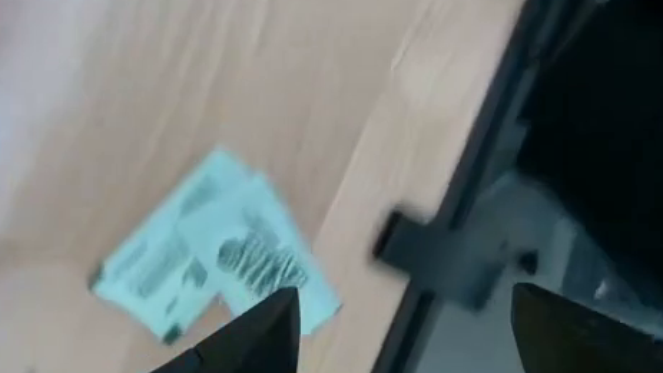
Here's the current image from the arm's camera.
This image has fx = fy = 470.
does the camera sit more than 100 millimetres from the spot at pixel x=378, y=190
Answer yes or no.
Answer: Yes.
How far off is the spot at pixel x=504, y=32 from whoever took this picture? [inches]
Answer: It's about 8.8 inches away.
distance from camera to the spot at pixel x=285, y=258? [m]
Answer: The spot at pixel x=285, y=258 sits about 0.184 metres away.
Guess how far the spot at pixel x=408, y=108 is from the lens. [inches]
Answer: The camera is 8.0 inches from the spot at pixel x=408, y=108.
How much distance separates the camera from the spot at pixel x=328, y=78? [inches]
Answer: Around 7.5 inches.
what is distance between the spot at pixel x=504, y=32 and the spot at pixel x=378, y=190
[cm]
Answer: Just about 10.3 centimetres.
